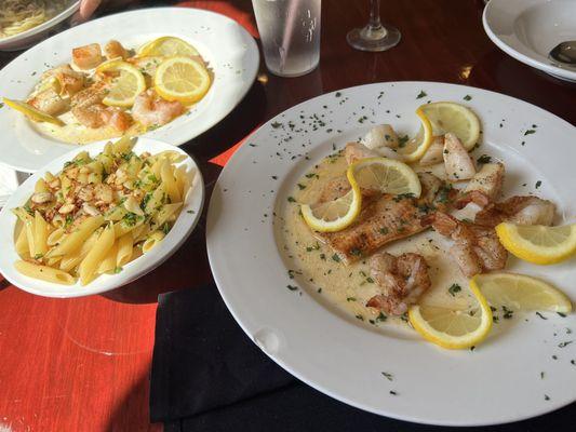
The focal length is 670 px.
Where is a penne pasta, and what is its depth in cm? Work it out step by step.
Location: (98, 213)
Edge pixels: (16, 265), (185, 157)
Size in pixels = sqrt((185 - 16)^2 + (265 - 157)^2) = 201 px
True size ≈ 14.8 cm
Depth = focal length * true size / size in pixels = 670 * 14.8 / 201 = 49.3 cm
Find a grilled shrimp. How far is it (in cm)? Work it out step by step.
Location: (518, 212)
Edge pixels: (476, 215), (554, 208)
Size in pixels = sqrt((554 - 476)^2 + (215 - 208)^2) = 78 px
True size ≈ 5.8 cm
Depth = focal length * true size / size in pixels = 670 * 5.8 / 78 = 49.8 cm
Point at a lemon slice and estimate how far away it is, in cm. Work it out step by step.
Location: (521, 293)
Edge pixels: (470, 281), (571, 304)
Size in pixels = sqrt((571 - 470)^2 + (304 - 281)^2) = 104 px
True size ≈ 6.9 cm
Depth = focal length * true size / size in pixels = 670 * 6.9 / 104 = 44.5 cm
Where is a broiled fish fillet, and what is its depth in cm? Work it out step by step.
Location: (377, 226)
Edge pixels: (332, 247), (426, 203)
Size in pixels = sqrt((426 - 332)^2 + (247 - 203)^2) = 104 px
True size ≈ 7.8 cm
Depth = focal length * true size / size in pixels = 670 * 7.8 / 104 = 50.2 cm
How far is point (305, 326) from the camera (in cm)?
44.2
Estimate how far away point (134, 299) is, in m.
0.499
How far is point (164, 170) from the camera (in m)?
0.502
